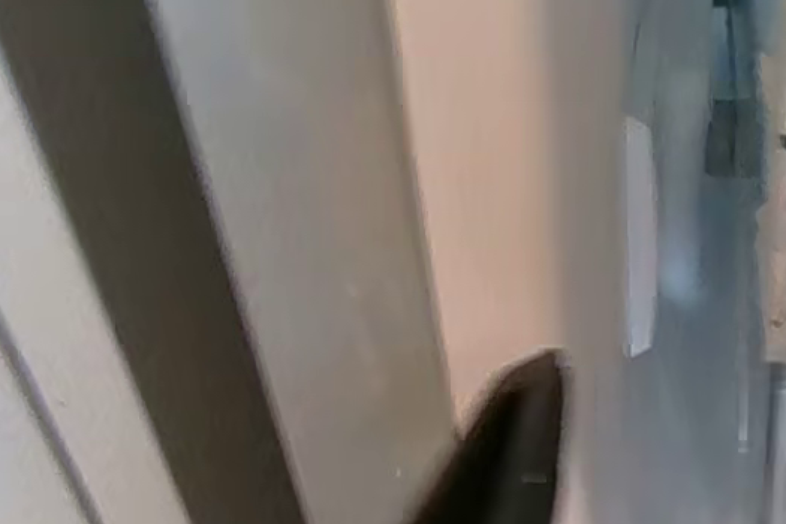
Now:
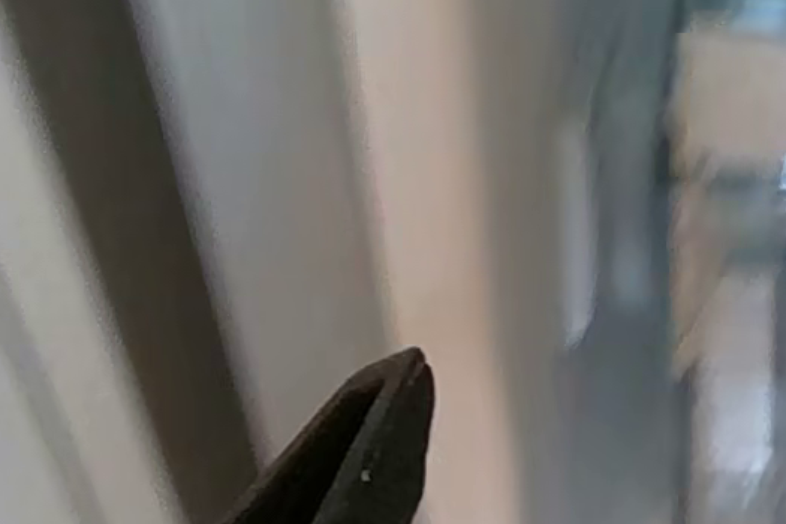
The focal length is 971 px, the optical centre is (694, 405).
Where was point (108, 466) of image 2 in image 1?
[160, 481]
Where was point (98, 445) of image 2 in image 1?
[148, 459]
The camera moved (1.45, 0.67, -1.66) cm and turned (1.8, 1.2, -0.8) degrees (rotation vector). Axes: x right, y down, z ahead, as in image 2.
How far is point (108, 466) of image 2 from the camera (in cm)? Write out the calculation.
Match in image 1: (160, 481)
Lens distortion: small
Without the rotation = (160, 481) rotated by (-1.8, -1.2, 0.8) degrees = (130, 505)
Shift in y = 505 - 466 = 39 px
Pixels from centre = 505 - 405 = 100 px
Depth = (focal length * move down - pixels from centre * move ahead) / shift = (971 * 0.67 - 100 * (-1.66)) / 39 = (650.57 - (-166)) / 39 = 816.57 / 39 = 20.9 cm
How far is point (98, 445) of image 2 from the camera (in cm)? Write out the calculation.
Match in image 1: (148, 459)
Lens distortion: small
Without the rotation = (148, 459) rotated by (-1.8, -1.2, 0.8) degrees = (119, 483)
Shift in y = 483 - 445 = 38 px
Pixels from centre = 483 - 405 = 78 px
Depth = (focal length * move down - pixels from centre * move ahead) / shift = (971 * 0.67 - 78 * (-1.66)) / 38 = (650.57 - (-129.48)) / 38 = 780.05 / 38 = 20.5 cm
